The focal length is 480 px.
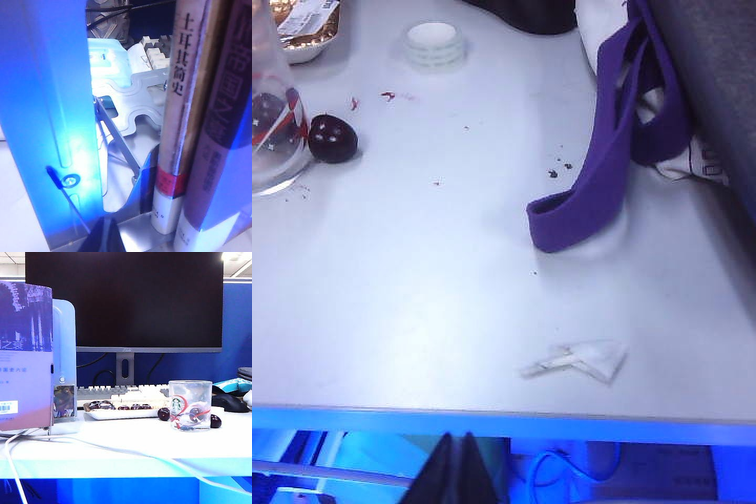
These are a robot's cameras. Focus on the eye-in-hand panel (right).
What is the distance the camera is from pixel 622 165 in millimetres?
236

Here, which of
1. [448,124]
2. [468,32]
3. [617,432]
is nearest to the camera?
[617,432]

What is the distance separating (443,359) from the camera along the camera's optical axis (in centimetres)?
20.9

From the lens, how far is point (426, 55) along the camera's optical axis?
36.4cm

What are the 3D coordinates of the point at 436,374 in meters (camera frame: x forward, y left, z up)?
(0.204, 0.029, -0.052)

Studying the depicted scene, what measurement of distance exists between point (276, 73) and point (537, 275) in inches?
6.54

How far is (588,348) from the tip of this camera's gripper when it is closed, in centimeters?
12.5

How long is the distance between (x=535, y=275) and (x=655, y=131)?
0.099m

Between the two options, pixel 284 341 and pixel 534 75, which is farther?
pixel 534 75

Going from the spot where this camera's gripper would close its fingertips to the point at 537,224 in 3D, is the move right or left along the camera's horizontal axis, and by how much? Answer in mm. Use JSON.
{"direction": "right", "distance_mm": 25}

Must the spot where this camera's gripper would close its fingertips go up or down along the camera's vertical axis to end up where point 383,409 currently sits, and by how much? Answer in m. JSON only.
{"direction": "down", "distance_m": 0.027}

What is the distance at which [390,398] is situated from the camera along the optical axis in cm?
19.7

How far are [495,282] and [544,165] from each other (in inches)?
3.66

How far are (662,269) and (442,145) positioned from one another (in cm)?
15.5

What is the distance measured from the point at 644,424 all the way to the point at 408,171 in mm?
189

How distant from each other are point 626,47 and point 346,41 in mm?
236

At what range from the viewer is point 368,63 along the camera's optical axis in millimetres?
368

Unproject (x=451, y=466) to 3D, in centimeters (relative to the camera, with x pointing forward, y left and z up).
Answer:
(8.6, 0.9, -3.8)

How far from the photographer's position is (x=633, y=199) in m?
0.273

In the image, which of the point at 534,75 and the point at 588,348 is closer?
the point at 588,348

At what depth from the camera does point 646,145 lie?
262 mm

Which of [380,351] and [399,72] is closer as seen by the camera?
[380,351]

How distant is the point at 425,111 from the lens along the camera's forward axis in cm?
32.8

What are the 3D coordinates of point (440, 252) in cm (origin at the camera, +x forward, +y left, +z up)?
(24.7, 3.3, 0.0)

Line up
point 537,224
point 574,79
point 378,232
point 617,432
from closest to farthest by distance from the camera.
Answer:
point 617,432 → point 537,224 → point 378,232 → point 574,79

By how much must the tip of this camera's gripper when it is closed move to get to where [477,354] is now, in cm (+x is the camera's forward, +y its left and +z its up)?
(11.5, 0.2, -0.8)

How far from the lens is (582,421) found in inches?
7.55
